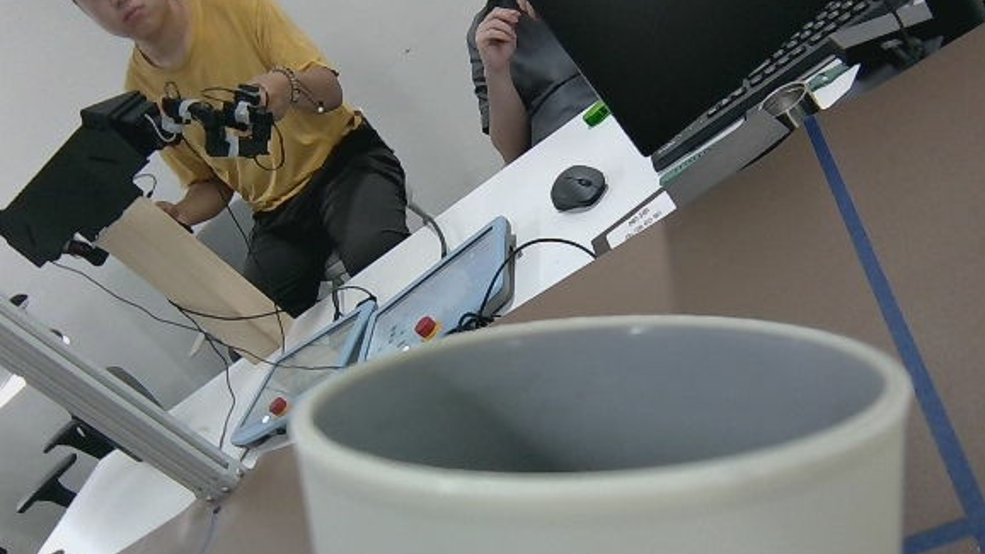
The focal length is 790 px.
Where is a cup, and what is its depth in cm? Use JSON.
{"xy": [626, 524], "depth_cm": 8.2}
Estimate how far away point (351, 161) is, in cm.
200.7
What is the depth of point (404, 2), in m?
2.53
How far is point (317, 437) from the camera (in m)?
0.10
